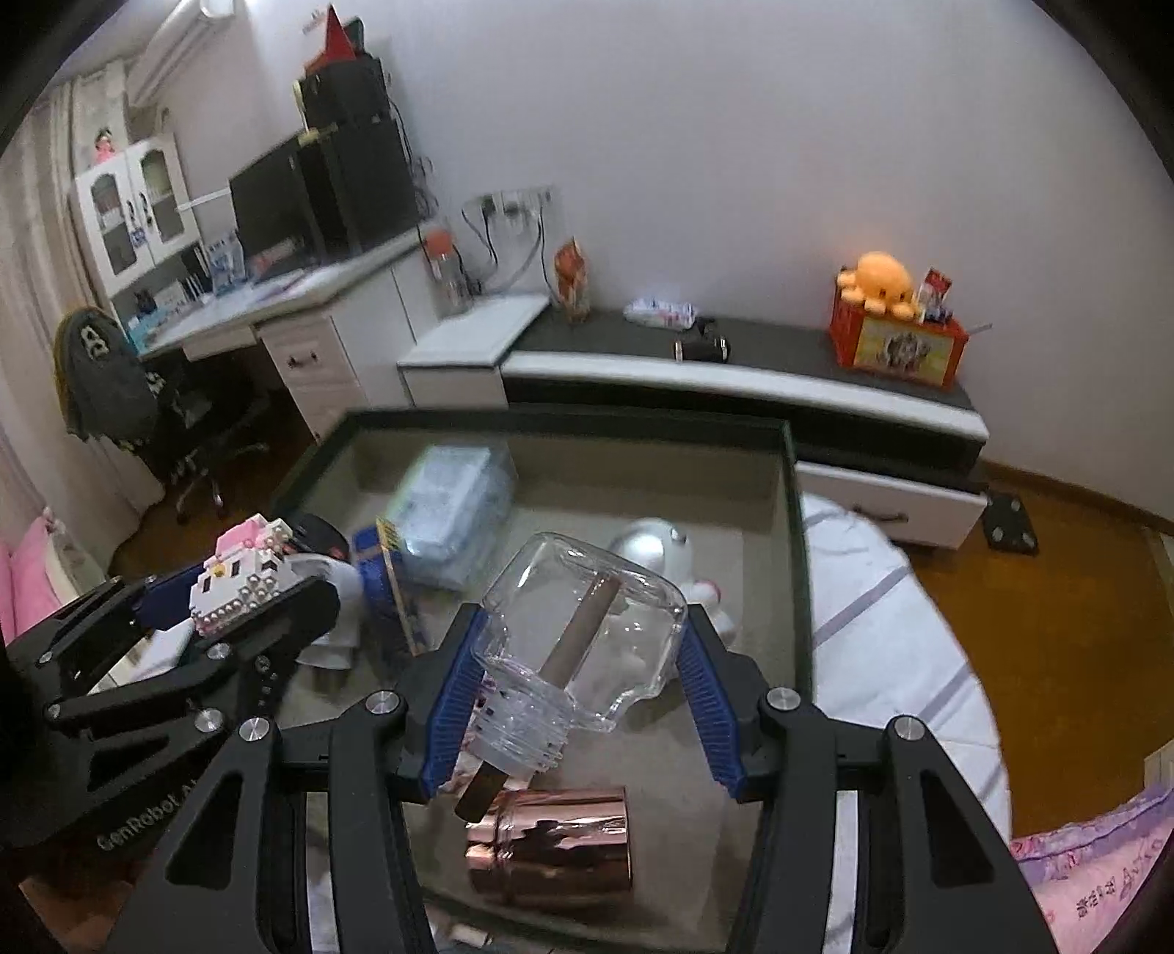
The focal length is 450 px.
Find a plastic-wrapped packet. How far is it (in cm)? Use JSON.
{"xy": [456, 506], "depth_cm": 23.0}
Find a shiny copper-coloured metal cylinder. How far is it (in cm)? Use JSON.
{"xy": [551, 845], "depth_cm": 10.8}
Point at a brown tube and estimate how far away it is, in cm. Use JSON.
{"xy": [580, 638], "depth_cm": 11.1}
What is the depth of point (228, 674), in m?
0.081
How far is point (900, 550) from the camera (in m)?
0.965
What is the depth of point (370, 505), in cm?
28.7
